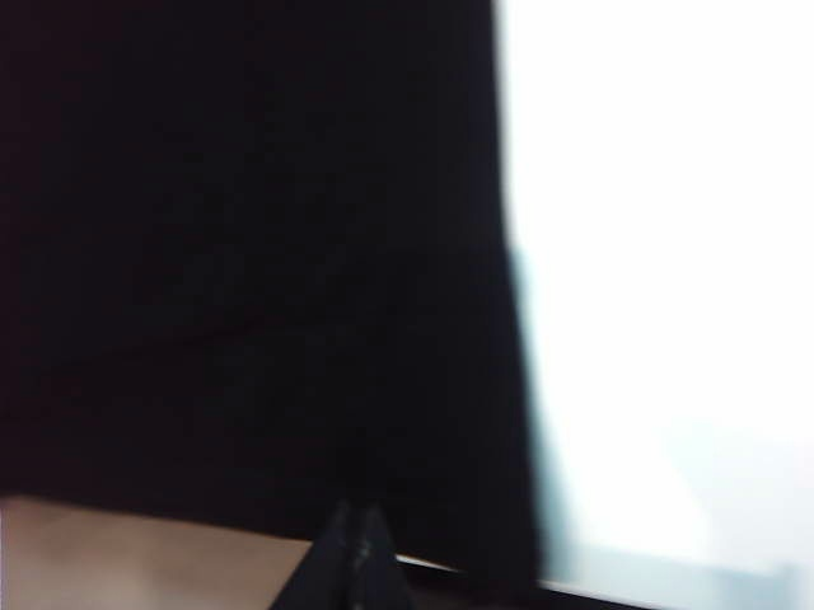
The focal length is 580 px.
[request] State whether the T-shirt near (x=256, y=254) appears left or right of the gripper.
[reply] left
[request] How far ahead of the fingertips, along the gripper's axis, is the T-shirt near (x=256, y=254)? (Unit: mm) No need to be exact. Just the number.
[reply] 152
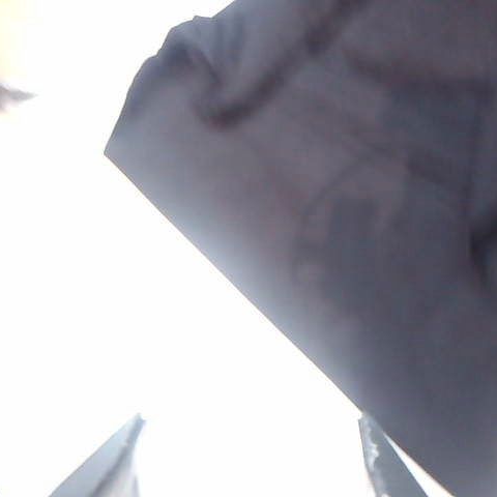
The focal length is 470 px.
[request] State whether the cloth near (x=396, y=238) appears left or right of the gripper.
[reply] right
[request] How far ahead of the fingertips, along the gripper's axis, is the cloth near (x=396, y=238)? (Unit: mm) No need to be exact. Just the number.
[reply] 193
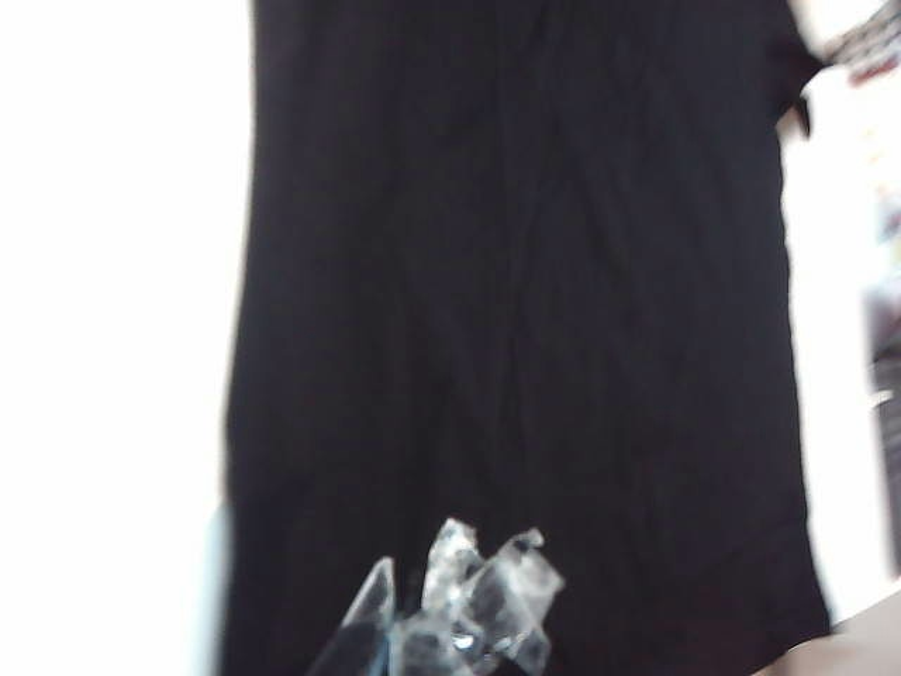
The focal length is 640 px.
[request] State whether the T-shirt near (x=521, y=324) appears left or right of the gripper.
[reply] right
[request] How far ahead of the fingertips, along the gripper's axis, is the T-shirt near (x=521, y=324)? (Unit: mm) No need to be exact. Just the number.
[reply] 172
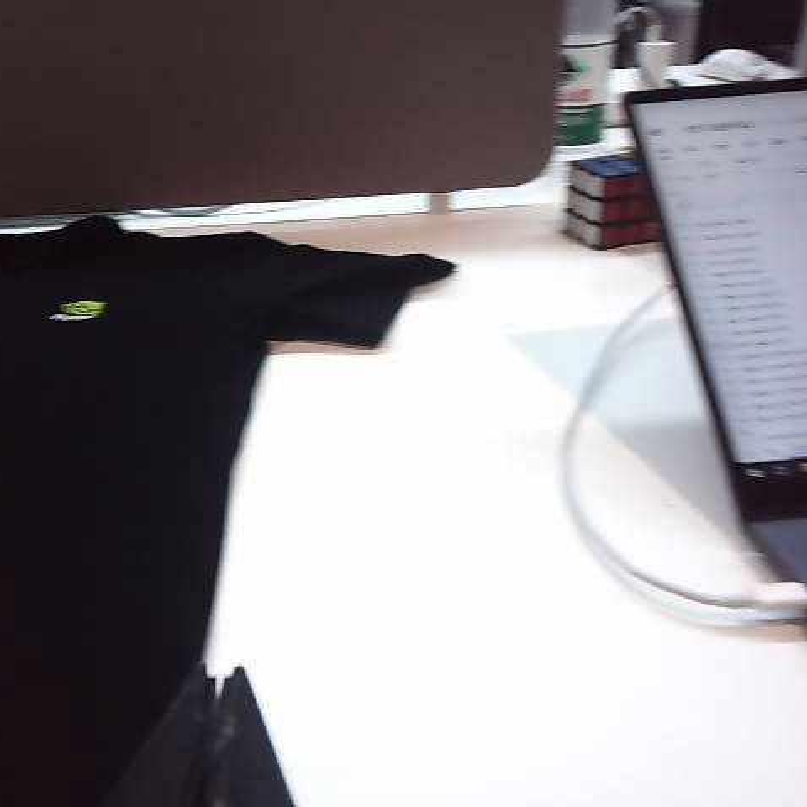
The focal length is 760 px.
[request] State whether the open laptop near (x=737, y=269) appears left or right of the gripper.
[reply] right
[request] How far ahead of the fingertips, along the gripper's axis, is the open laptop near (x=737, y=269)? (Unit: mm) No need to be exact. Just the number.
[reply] 245
